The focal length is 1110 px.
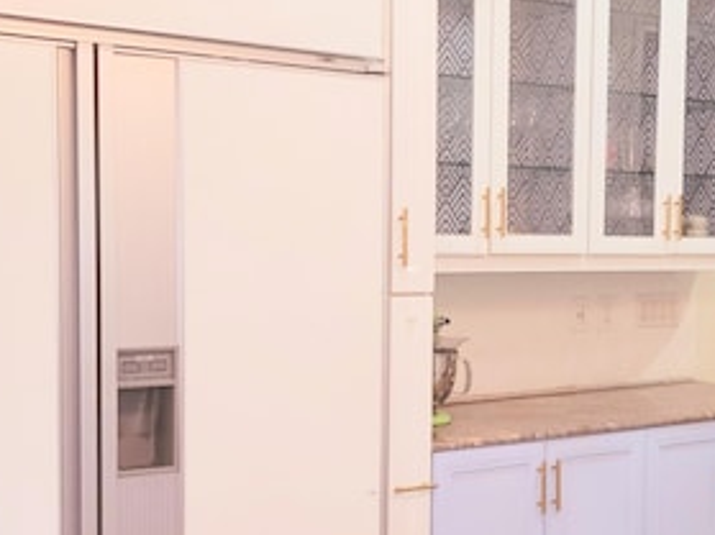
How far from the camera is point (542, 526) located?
3.03 metres

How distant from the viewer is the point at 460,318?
11.7ft

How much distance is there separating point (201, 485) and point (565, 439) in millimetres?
1082

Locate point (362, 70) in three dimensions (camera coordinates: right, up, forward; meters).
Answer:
(0.02, 0.46, 2.65)

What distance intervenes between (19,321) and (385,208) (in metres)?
0.86

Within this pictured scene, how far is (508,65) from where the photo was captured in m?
3.28

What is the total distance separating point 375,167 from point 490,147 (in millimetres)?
689

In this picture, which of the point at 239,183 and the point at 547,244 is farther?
the point at 547,244

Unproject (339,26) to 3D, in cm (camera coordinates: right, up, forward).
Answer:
(-4, 56, 262)

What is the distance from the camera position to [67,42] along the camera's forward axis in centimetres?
234

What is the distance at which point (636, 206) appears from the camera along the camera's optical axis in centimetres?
353

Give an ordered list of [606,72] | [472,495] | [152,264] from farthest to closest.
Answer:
[606,72], [472,495], [152,264]

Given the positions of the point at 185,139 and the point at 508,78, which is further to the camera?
the point at 508,78

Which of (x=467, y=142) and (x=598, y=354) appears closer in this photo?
(x=467, y=142)

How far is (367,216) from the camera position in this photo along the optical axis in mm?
2659

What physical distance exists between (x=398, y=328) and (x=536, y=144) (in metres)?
0.95

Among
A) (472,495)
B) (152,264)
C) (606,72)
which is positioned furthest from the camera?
(606,72)

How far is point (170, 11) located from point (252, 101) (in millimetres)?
252

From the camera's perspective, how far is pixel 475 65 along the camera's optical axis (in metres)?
3.23

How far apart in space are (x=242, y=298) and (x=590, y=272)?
1.63 meters

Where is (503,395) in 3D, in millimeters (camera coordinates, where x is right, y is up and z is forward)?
(489, -428, 3673)

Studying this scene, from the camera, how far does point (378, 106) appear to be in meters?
2.67

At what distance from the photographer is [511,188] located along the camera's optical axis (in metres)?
3.31
